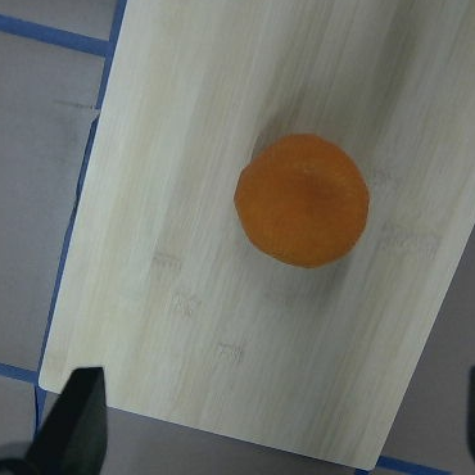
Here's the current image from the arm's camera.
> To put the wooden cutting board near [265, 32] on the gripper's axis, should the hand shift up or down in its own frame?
It's up in the gripper's frame.
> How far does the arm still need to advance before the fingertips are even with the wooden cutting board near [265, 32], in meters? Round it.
Looks like 0.20 meters.
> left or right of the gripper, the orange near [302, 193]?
That's right.
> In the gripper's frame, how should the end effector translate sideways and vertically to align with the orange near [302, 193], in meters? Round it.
Shift 0.02 meters right and 0.03 meters up.
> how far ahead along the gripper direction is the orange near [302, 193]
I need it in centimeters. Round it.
14 centimeters from the fingertips.
